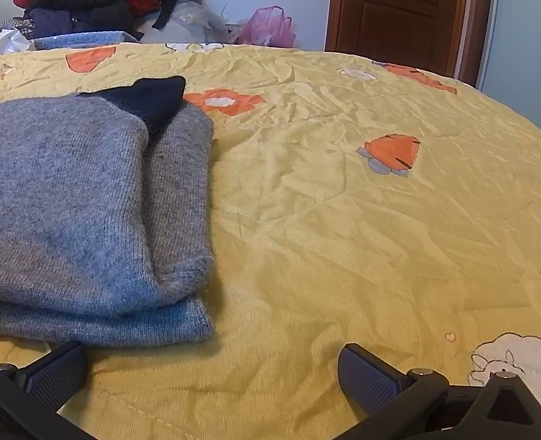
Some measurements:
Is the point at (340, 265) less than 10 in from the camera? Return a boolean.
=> True
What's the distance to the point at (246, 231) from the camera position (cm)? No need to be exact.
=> Depth: 21 cm.
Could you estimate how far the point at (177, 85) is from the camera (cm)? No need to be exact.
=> 29 cm or so.
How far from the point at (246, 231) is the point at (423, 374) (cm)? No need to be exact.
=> Close to 14 cm.
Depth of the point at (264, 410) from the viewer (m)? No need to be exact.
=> About 0.13 m.
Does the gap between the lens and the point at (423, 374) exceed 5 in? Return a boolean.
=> False
